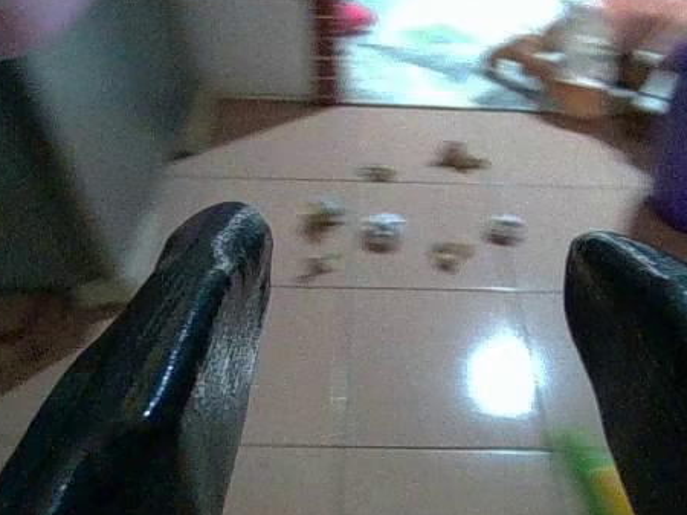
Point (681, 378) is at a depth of 6.6 centimeters.
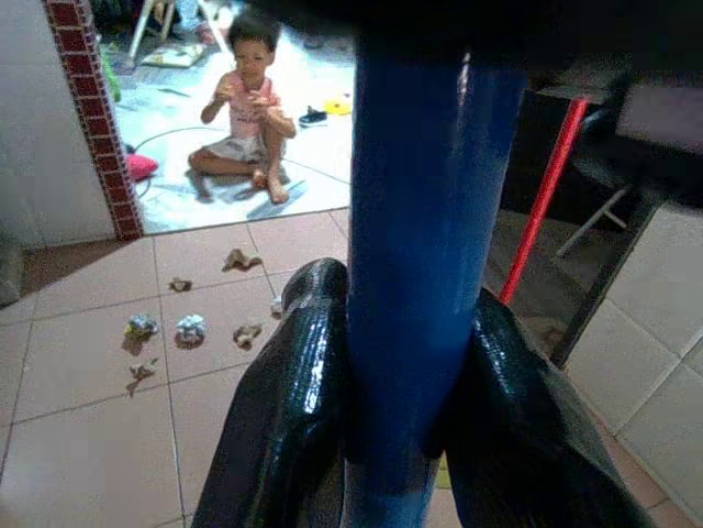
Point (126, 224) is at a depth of 120.4 centimeters.
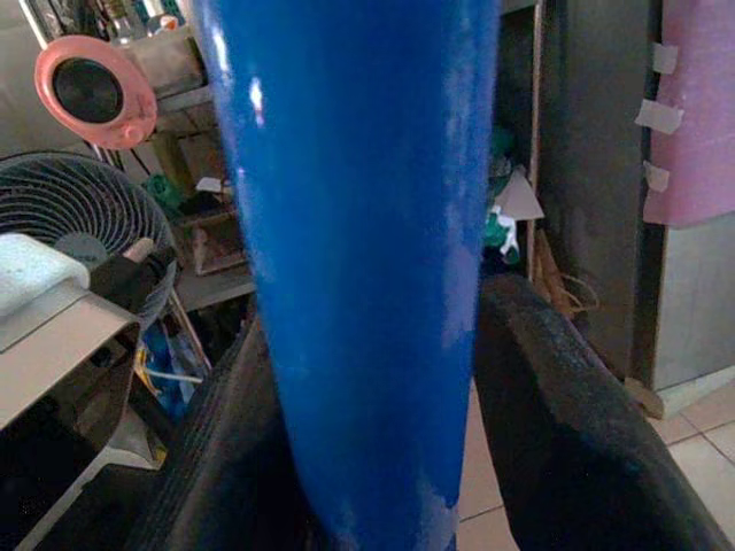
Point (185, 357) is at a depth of 98.4 centimeters.
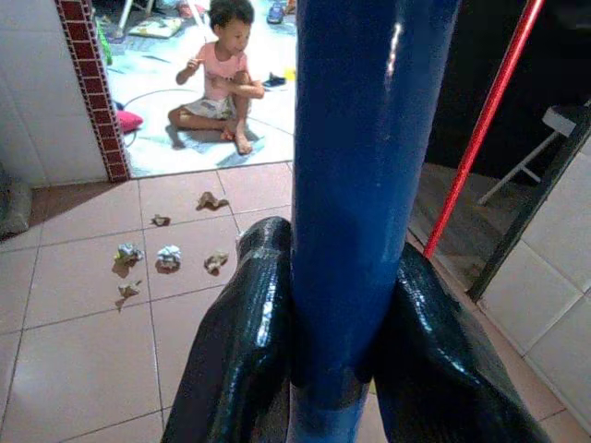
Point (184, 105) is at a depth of 151.4 centimeters.
